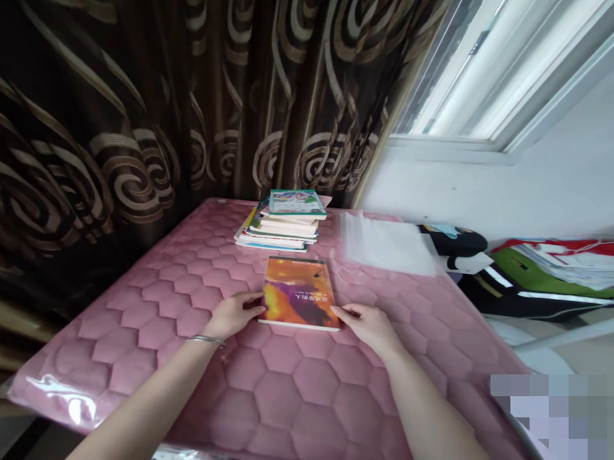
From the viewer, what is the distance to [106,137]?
11.52 inches

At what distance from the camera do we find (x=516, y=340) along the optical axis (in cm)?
125.3

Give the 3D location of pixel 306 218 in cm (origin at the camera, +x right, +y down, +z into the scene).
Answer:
(-0.5, -4.0, 53.0)

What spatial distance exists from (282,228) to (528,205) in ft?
3.965

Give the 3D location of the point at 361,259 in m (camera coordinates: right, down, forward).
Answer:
(0.137, 0.106, 0.592)

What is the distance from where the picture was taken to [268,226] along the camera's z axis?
0.535 meters

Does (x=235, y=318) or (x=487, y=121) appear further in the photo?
(x=487, y=121)

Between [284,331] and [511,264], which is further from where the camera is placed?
[511,264]

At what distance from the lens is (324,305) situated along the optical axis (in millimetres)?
425

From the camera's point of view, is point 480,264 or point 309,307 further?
point 480,264

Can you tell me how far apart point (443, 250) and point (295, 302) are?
0.913 metres

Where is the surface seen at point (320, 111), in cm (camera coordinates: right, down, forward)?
(3.3, -47.7, 63.2)

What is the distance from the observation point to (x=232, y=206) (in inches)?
30.93

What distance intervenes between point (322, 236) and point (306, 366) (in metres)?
0.449

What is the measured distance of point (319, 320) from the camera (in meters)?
0.390

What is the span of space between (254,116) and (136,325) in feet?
2.744

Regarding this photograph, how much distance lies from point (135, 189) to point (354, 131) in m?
0.649

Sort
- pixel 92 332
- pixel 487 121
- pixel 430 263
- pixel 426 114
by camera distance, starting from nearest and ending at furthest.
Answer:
pixel 92 332
pixel 430 263
pixel 487 121
pixel 426 114

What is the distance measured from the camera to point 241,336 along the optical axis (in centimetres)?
34.6

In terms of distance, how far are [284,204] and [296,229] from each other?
0.105m

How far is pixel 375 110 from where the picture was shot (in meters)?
0.659

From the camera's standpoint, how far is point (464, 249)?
3.589 ft

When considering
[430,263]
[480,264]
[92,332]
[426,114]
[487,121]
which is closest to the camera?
[92,332]
